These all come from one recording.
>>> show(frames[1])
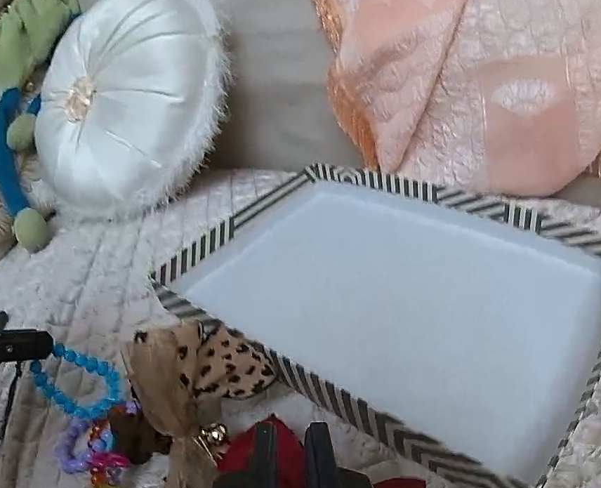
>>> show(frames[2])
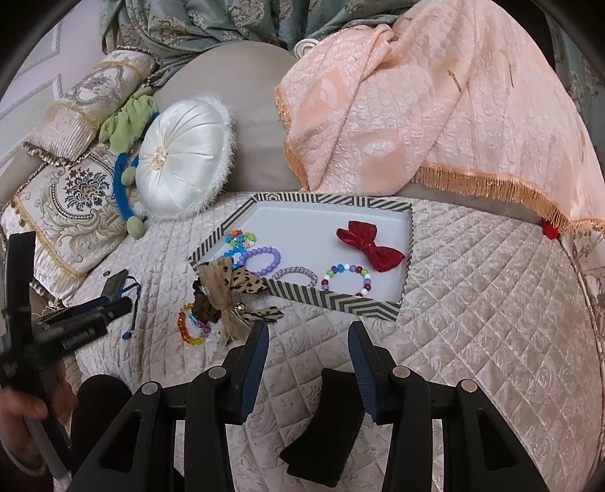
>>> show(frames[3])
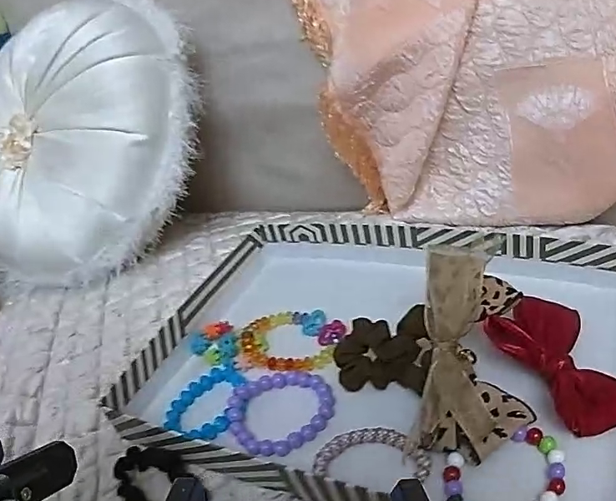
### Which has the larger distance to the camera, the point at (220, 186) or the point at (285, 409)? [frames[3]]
the point at (220, 186)

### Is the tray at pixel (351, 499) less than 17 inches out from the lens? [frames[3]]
yep

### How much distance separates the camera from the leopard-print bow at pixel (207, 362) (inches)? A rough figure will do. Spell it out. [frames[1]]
nine inches

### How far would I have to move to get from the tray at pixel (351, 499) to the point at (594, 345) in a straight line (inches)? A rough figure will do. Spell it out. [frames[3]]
eight inches

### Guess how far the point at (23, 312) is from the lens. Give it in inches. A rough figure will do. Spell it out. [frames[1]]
seventeen inches

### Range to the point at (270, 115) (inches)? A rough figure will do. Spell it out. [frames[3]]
twenty-three inches

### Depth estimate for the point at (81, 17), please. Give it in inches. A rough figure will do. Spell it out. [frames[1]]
twenty-three inches

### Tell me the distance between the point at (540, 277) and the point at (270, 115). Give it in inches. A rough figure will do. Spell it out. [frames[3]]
fourteen inches

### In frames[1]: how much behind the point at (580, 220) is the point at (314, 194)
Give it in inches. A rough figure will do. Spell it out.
four inches

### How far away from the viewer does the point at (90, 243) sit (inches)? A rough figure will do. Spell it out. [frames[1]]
twenty-two inches

